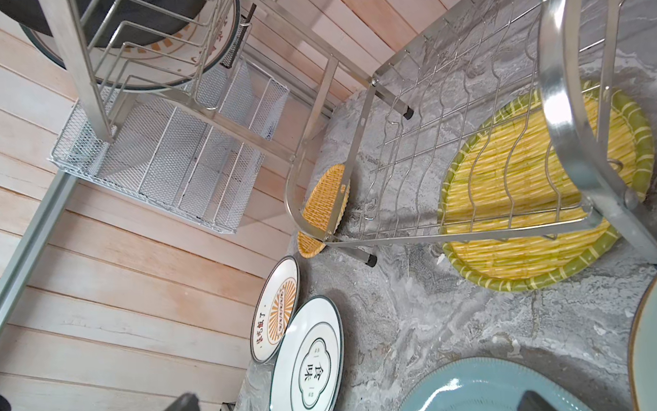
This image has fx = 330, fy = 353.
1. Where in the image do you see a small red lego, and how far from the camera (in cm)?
I can't answer that: there isn't a small red lego in the photo.
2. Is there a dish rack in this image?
yep
